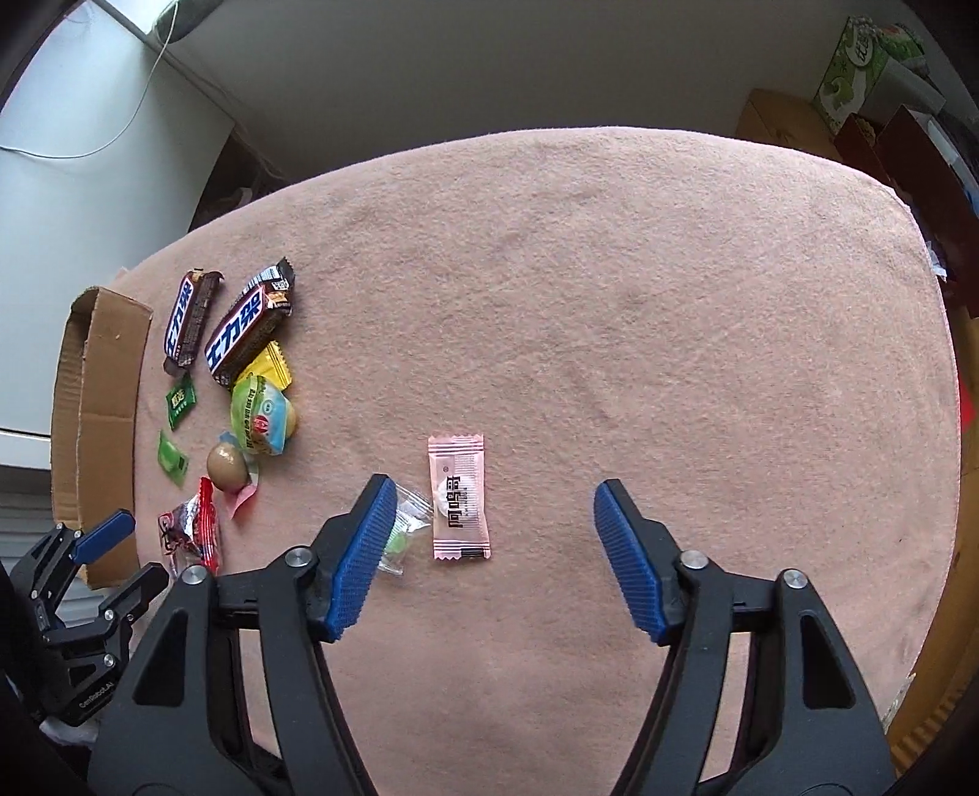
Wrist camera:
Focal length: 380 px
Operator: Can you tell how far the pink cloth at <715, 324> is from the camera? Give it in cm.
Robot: ~13.1 centimetres.
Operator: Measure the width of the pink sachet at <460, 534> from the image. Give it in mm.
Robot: ~20 millimetres.
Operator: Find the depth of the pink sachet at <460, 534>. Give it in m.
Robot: ~0.140 metres.
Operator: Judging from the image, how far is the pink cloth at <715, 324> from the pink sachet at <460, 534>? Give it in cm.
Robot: ~13.2 centimetres.
